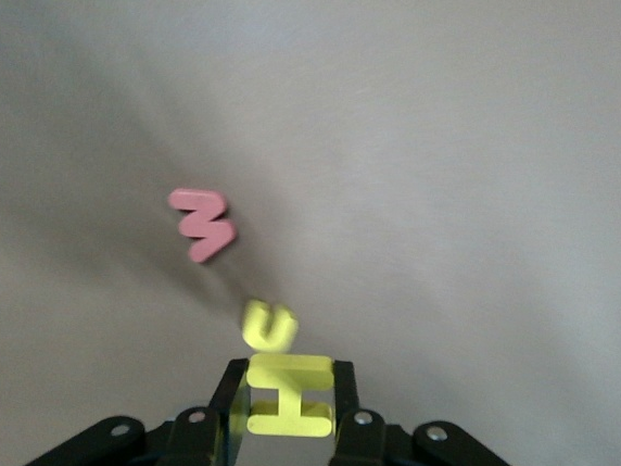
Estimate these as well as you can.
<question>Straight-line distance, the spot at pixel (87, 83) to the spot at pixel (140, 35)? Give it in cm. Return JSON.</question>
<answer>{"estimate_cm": 3.1}</answer>
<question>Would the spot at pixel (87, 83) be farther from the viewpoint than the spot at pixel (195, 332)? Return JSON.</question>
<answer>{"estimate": false}</answer>
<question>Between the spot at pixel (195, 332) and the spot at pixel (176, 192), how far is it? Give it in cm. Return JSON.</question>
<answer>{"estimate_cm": 7.6}</answer>
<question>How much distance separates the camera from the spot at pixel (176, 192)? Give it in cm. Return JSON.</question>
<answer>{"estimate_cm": 19.5}</answer>
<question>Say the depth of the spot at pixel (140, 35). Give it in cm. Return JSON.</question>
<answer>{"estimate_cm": 18.2}</answer>
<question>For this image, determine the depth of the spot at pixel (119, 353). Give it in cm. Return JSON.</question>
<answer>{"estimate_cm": 22.1}</answer>
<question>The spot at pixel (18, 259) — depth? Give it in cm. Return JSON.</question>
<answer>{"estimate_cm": 20.3}</answer>
